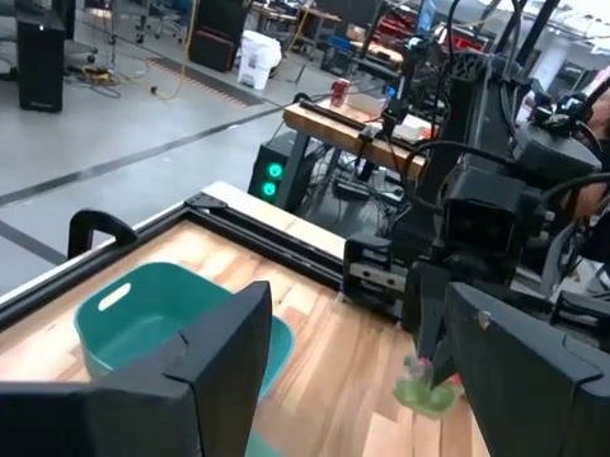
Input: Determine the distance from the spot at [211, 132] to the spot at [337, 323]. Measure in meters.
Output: approx. 3.347 m
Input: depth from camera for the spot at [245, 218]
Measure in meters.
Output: approx. 0.786 m
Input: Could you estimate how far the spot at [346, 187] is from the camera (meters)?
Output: approx. 2.760 m
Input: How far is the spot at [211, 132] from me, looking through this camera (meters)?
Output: approx. 3.705 m
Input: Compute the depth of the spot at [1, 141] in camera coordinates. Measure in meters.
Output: approx. 2.512 m
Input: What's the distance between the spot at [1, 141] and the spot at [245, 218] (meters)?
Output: approx. 2.463 m
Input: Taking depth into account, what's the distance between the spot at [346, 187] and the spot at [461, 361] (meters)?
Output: approx. 2.696 m
